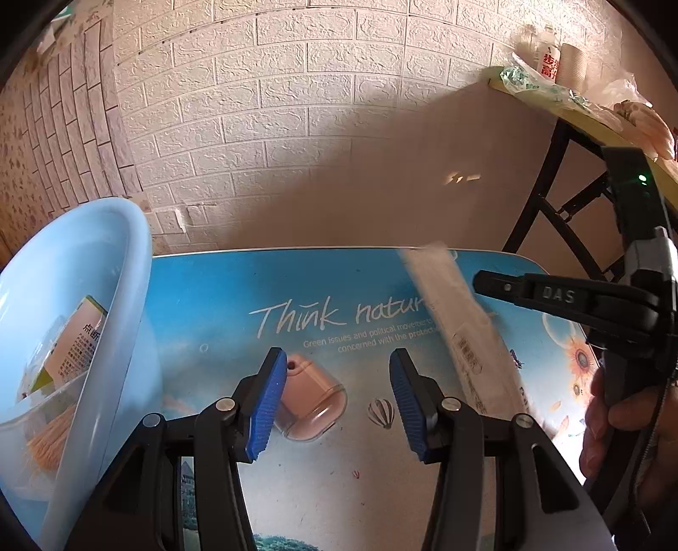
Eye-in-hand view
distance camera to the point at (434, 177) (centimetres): 57.5
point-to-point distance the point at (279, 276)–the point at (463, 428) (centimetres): 17.5
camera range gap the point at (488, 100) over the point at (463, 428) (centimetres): 34.0
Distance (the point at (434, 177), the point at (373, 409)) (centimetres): 59.8
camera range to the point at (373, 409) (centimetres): 13.8
